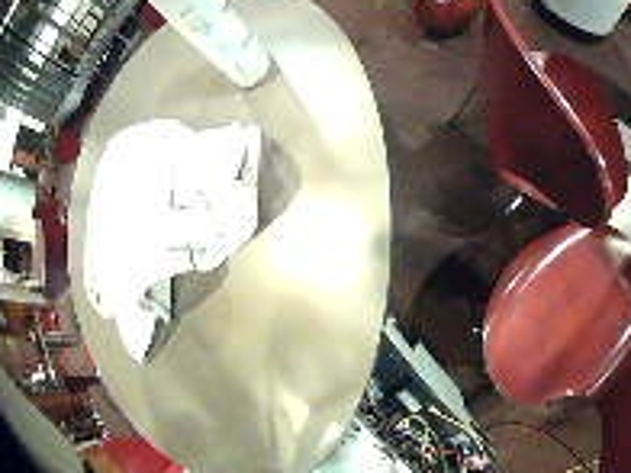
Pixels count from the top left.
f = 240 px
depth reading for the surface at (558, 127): 5 in
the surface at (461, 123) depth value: 33 in
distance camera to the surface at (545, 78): 5 in
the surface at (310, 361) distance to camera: 9 in
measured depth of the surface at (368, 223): 8 in
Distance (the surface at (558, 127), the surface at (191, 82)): 19 in
